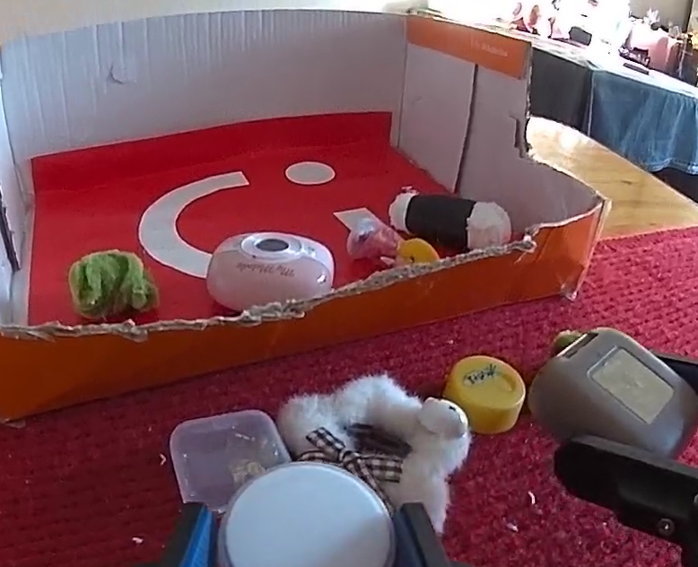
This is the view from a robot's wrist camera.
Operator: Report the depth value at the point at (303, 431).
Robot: 151 mm.
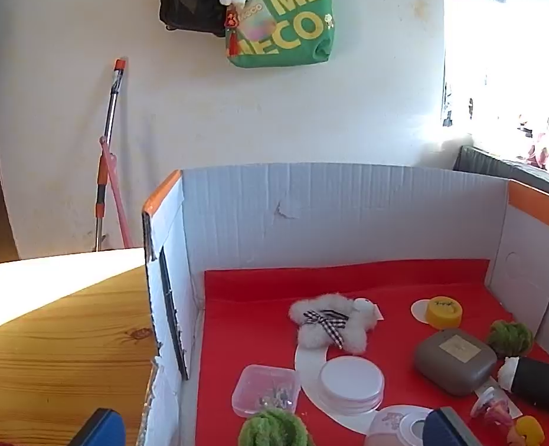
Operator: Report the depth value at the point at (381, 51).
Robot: 1138 mm.
